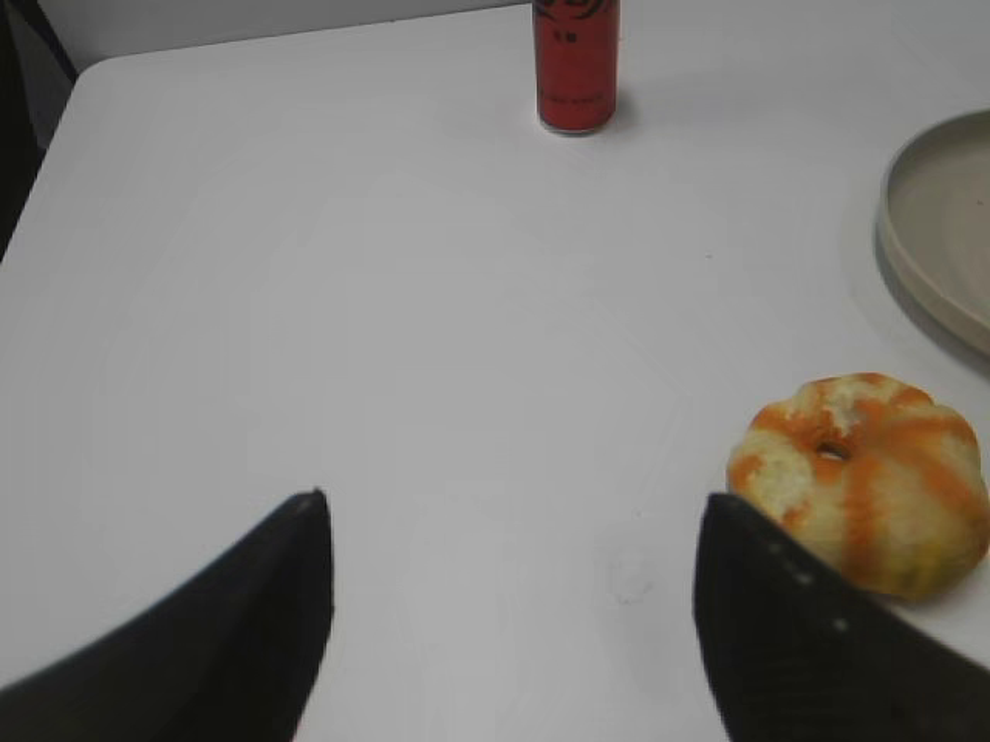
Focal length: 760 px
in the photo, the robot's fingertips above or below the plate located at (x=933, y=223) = below
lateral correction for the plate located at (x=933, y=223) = right
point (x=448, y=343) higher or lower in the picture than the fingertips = higher
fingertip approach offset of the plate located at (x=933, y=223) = 0.320 m
